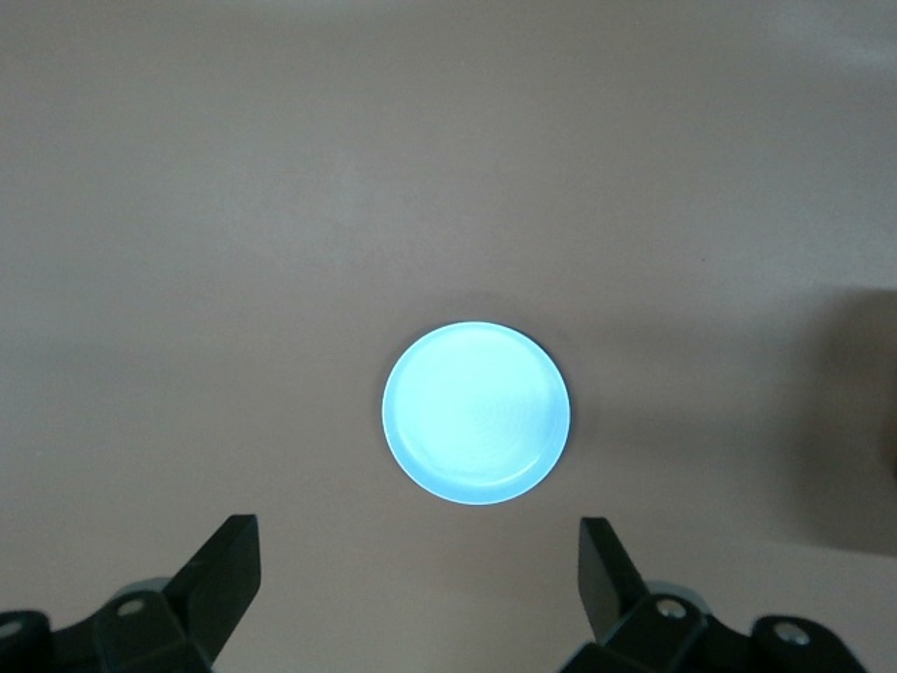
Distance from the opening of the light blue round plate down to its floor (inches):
0.4
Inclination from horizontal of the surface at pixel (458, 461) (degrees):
2
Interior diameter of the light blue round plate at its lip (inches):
6.8
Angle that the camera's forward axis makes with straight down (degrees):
9
